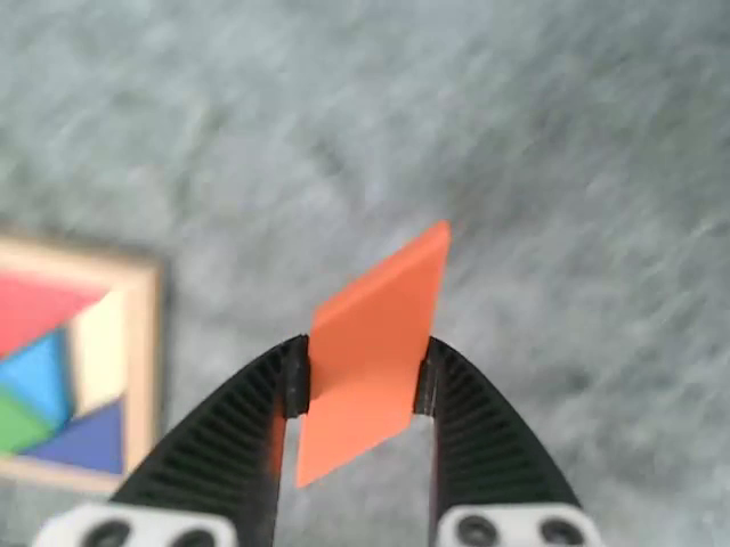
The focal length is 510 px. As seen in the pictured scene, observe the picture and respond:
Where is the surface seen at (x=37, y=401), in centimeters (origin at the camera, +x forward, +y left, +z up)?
(19.6, 12.9, -4.9)

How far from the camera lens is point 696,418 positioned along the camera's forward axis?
198mm

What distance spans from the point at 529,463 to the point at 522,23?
0.11m

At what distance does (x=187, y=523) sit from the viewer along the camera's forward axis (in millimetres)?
72

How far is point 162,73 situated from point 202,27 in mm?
17

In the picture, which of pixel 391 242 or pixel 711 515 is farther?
pixel 711 515

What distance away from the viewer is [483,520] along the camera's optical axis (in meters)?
0.07

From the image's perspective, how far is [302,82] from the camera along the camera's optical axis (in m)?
0.14

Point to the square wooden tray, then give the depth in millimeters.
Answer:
(142, 341), 179 millimeters

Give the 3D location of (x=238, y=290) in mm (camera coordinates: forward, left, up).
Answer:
(177, 47, -5)

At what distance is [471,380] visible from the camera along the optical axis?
109 mm

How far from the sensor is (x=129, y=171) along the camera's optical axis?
15.6 cm

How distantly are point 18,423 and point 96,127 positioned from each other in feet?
0.43

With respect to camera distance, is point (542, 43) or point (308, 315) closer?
point (542, 43)

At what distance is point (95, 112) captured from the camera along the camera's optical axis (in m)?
0.15

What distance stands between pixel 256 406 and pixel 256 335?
8.5cm

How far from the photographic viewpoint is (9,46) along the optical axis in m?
0.14

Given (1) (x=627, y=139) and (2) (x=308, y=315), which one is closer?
(1) (x=627, y=139)
